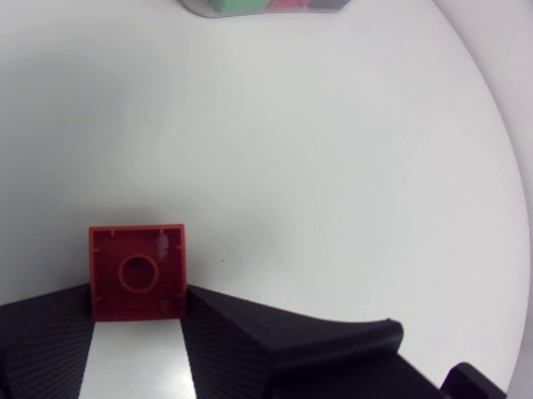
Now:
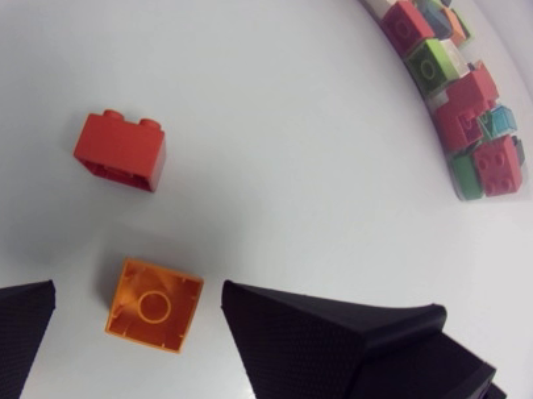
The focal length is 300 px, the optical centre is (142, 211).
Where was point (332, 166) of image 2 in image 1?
out of view
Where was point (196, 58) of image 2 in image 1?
out of view
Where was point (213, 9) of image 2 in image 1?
out of view
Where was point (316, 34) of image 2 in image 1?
out of view
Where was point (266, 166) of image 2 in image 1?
out of view
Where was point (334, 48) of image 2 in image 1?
out of view
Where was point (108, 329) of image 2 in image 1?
out of view
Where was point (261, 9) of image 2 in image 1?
out of view
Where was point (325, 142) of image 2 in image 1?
out of view
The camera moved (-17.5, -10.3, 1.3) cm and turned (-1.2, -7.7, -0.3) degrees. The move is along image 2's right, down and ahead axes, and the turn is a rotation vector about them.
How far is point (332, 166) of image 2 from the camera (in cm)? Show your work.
Same point in image 1: out of view, so can't triangulate
Depth ≈ 13.2 cm
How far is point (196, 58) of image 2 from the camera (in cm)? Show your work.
Same point in image 1: out of view, so can't triangulate
Depth ≈ 14.6 cm
